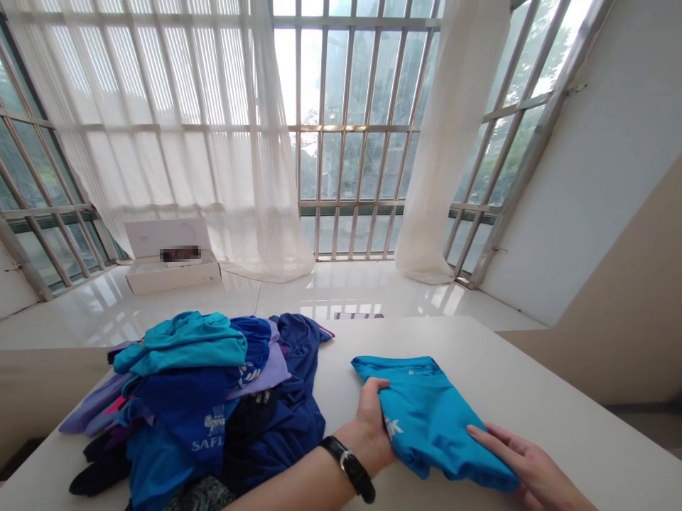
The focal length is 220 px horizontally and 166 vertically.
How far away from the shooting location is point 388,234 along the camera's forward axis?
1.315 metres

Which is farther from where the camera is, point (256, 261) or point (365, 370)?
point (256, 261)

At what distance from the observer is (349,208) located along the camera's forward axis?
1183 mm

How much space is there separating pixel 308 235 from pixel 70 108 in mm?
1164

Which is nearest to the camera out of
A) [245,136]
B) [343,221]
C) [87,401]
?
[87,401]

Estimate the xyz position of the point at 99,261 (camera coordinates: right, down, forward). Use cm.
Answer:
(-127.9, 4.3, 93.6)

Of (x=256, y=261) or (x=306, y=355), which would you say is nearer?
(x=306, y=355)

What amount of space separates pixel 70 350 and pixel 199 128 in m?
1.260

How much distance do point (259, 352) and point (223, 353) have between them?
76mm

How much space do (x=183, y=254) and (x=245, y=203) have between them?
17.94 inches

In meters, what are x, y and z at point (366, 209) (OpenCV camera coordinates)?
(0.122, -0.320, 1.195)

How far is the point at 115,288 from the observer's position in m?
1.096

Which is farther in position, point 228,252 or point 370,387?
point 228,252

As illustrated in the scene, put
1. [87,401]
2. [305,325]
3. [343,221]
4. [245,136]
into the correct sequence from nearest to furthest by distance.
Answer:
1. [87,401]
2. [305,325]
3. [245,136]
4. [343,221]

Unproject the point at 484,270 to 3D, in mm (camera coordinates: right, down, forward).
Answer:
(564, 77, 1036)

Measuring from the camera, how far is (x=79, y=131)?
667mm

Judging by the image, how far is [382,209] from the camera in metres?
1.242

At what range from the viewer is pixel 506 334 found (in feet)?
2.982

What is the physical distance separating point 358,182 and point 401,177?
8.07 inches

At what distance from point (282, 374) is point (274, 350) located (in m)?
0.067

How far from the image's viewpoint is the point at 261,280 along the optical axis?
3.371 ft

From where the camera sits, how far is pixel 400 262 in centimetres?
116.0

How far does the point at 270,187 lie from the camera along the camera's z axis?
0.955 meters
